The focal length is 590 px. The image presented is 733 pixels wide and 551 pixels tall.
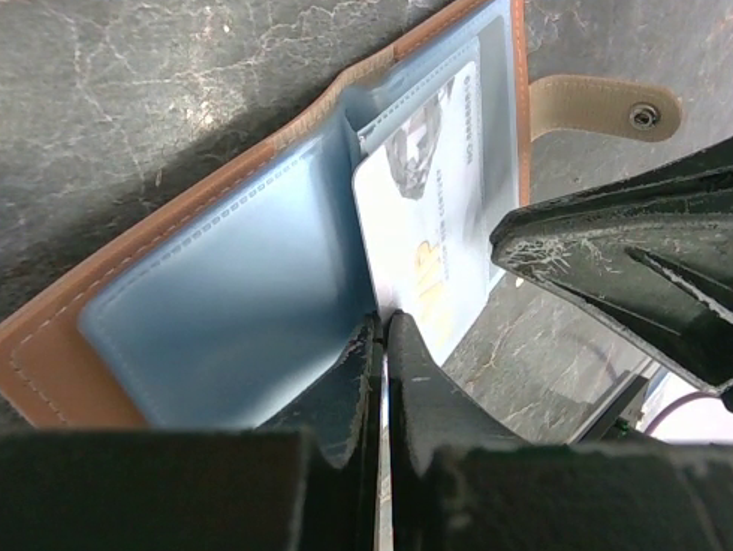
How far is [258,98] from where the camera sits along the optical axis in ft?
0.372

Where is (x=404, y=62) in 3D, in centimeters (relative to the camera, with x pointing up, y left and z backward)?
(4.9, -0.9, -13.1)

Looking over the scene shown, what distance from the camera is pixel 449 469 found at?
0.034m

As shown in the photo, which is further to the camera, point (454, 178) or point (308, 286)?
point (454, 178)

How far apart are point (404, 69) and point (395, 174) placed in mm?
23

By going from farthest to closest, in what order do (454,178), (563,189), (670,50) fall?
(670,50), (563,189), (454,178)

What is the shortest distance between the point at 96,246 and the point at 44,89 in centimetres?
2.6

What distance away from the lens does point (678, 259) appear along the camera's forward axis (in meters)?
0.156

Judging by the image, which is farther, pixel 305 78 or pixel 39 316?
pixel 305 78

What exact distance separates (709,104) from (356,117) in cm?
39.8

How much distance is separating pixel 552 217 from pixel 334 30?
0.078 m

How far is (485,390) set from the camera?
25.1cm

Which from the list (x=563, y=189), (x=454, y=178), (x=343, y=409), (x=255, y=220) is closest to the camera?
(x=343, y=409)

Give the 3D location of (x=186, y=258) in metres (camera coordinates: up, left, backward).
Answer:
(0.003, 0.031, -0.102)

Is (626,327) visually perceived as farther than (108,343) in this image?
Yes

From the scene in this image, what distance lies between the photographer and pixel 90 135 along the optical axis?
92 millimetres

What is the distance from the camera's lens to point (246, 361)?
0.119 m

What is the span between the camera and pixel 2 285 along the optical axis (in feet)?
0.296

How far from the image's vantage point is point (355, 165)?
122 millimetres

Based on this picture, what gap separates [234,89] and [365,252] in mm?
48

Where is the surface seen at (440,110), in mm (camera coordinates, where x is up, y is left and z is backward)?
(40, -18, -139)

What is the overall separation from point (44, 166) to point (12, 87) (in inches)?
0.47

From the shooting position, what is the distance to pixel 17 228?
0.292 feet
